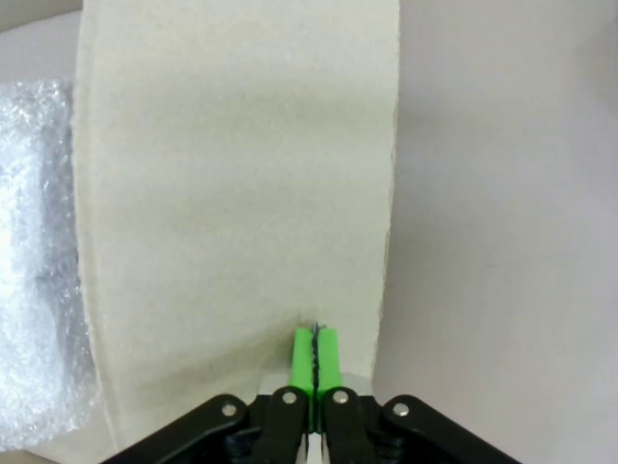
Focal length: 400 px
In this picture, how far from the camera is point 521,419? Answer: Maybe 22.0 cm.
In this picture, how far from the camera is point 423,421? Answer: Maybe 9.0 cm.
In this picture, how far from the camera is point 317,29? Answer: Maybe 12.3 cm.
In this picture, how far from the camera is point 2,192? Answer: Maybe 14.0 cm.
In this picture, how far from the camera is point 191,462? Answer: Maybe 8.3 cm.
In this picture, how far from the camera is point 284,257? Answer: Maybe 13.4 cm.
